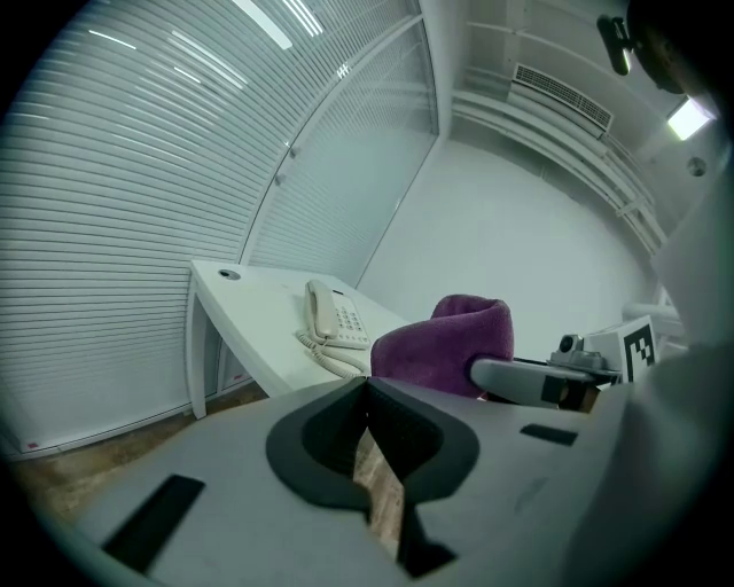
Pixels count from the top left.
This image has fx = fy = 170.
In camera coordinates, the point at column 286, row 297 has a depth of 506 millimetres.
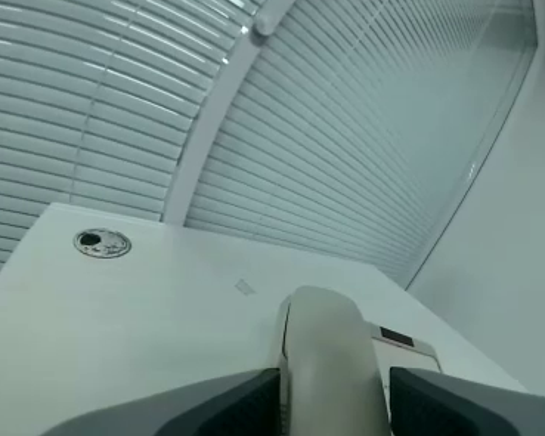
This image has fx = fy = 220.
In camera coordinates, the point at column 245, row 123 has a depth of 396 millimetres.
